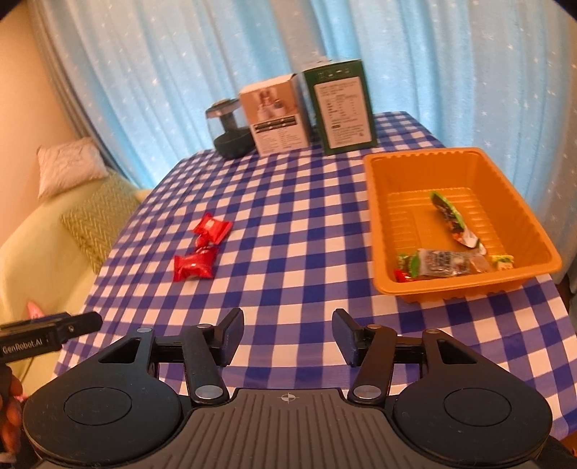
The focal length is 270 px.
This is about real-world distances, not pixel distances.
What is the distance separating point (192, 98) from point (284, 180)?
73.6 cm

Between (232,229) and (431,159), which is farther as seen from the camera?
(232,229)

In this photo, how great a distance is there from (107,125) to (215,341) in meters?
1.625

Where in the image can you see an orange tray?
[382, 201]

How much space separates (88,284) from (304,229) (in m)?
1.322

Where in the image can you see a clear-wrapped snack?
[441,262]

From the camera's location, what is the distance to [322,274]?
34.9cm

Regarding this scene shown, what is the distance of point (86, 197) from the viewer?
1125 millimetres

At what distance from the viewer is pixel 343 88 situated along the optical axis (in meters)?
0.473

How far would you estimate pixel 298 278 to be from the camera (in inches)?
14.02

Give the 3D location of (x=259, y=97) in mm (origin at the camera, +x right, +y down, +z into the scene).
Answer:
(-68, -366, 576)

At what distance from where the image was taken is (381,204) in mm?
342

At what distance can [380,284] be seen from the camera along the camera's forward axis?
9.29 inches

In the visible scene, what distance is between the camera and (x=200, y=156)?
0.857 m

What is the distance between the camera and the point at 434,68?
60.8cm

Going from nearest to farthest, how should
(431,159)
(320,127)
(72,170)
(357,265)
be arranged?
(357,265) < (431,159) < (320,127) < (72,170)

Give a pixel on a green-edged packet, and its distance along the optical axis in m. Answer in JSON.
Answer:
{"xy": [450, 216], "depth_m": 0.316}

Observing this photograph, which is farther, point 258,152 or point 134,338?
point 258,152

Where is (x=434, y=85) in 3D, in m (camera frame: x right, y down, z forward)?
(0.469, -0.524, 0.652)

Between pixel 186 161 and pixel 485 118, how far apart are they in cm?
102.3
